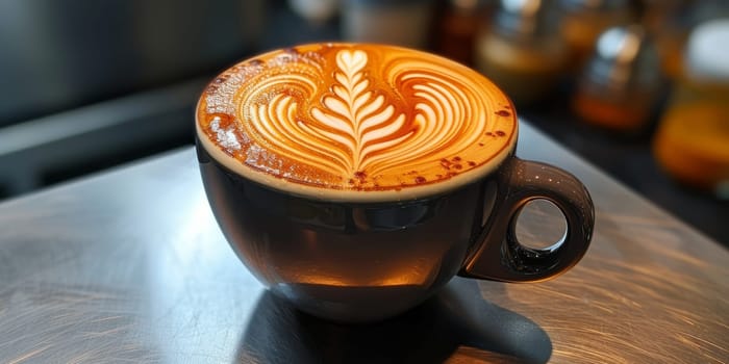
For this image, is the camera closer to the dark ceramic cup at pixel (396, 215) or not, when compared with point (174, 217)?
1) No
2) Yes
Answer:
2) Yes
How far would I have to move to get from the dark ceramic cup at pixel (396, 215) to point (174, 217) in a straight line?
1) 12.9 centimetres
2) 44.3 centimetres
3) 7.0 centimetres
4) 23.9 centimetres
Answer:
1) 12.9 centimetres
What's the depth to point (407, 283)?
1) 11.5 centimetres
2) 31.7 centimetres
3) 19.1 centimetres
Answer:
2) 31.7 centimetres
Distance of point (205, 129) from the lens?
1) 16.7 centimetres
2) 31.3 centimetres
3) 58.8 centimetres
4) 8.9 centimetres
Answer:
2) 31.3 centimetres
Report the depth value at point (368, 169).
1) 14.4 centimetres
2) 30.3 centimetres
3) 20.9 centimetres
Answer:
2) 30.3 centimetres
